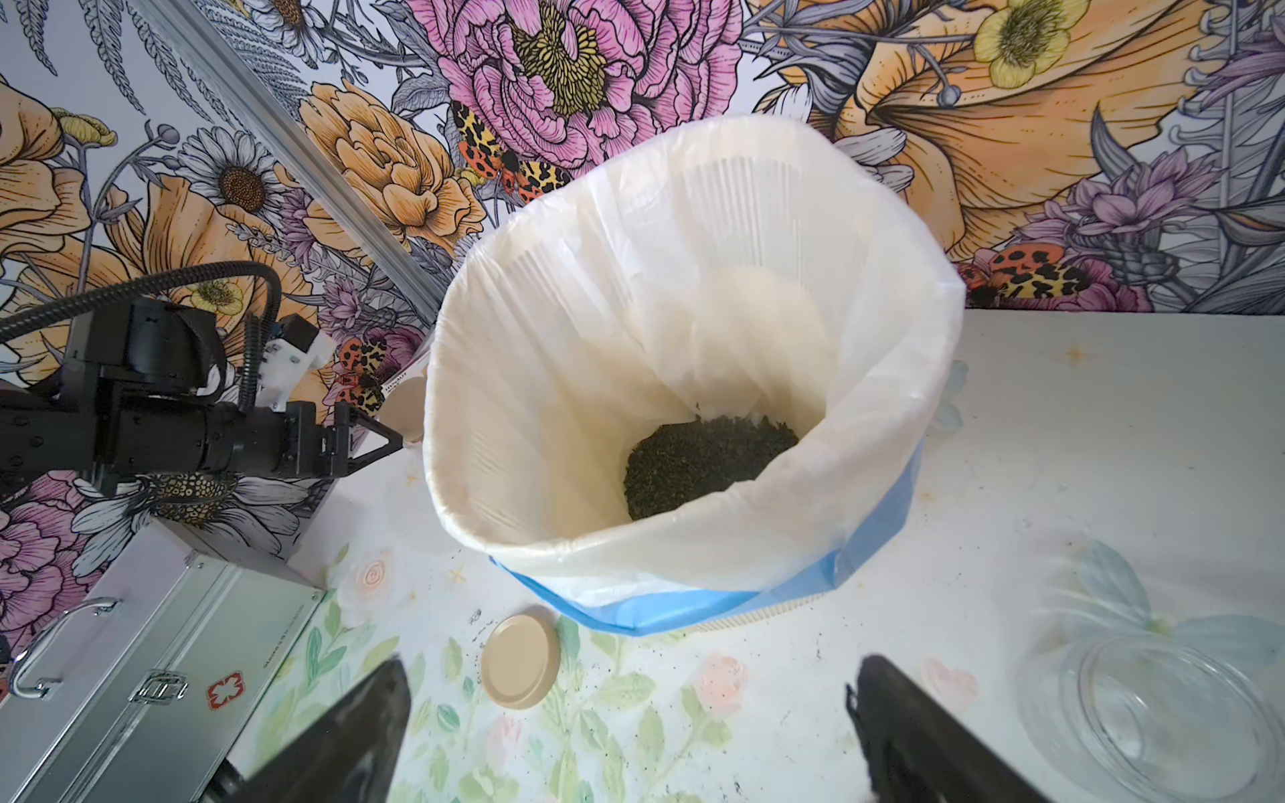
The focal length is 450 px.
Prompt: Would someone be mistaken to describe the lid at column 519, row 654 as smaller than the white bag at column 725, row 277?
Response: no

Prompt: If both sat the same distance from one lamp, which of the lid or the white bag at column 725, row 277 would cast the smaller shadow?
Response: the lid

